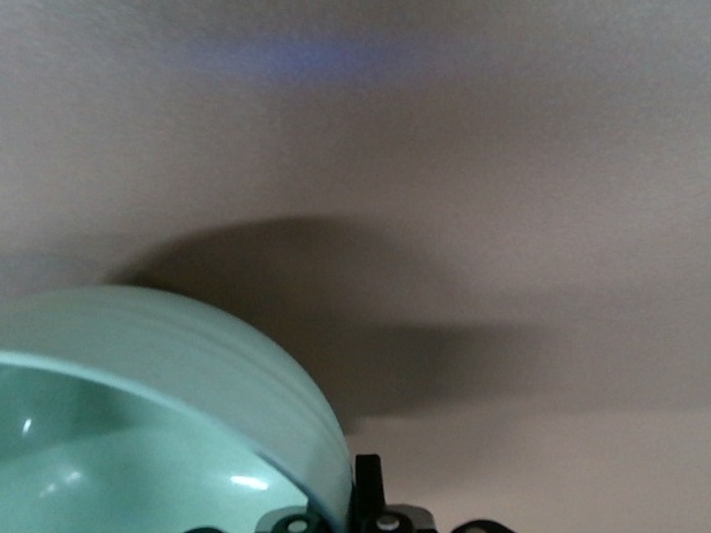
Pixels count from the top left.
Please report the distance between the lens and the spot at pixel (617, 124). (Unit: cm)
I'd say 11.9 centimeters.
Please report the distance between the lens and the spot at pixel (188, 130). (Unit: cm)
I'd say 13.7 centimeters.
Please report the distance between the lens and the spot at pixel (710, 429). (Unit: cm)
I'd say 16.4 centimeters.
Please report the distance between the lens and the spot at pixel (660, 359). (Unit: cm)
I'd say 15.2 centimeters.
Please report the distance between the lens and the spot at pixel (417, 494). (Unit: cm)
I'd say 20.6 centimeters.
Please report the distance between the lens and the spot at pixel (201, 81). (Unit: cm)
I'd say 13.0 centimeters.
